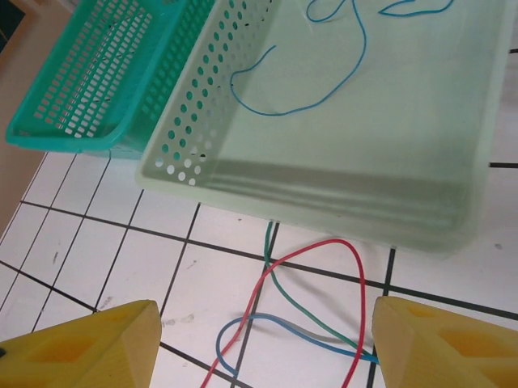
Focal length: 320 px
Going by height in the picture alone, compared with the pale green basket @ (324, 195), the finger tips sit lower.
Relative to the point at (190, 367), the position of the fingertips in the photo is higher.
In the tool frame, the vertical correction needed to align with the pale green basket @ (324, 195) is 4.9 cm down.
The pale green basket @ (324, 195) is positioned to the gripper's right.
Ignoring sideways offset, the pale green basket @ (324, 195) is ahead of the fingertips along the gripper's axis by 18.1 cm.
